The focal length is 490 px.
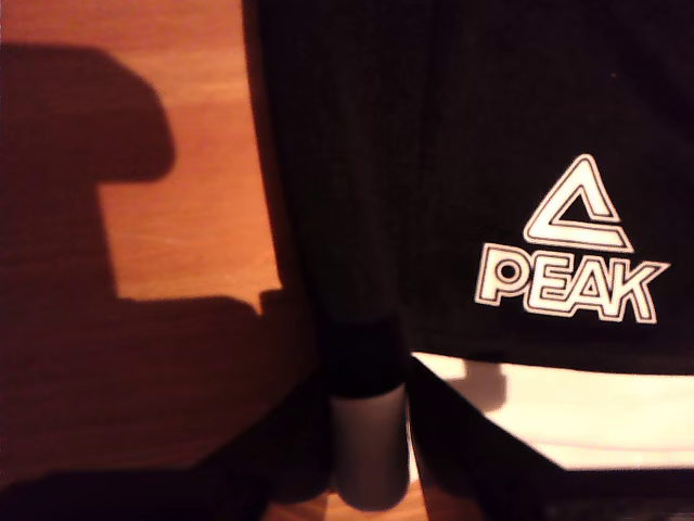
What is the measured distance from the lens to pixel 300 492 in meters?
0.092

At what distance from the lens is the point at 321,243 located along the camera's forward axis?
118 mm

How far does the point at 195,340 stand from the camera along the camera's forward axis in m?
0.126

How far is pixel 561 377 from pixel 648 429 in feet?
0.116

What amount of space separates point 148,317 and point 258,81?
6.3 cm

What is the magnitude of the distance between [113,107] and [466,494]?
0.349ft

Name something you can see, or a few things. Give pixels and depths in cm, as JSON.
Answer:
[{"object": "desk", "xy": [164, 217], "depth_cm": 11.7}]

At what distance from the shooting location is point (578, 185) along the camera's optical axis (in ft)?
0.409

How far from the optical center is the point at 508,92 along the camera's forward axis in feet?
0.386

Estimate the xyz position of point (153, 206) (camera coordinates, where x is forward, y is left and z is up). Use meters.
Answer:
(0.116, 0.049, 0.015)

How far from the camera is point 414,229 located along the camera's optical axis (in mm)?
124

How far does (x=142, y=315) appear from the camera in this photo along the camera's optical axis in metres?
0.123

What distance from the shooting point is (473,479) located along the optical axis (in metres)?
0.077

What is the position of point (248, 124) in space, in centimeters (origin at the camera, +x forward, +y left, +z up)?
(11.4, 2.6, 3.4)
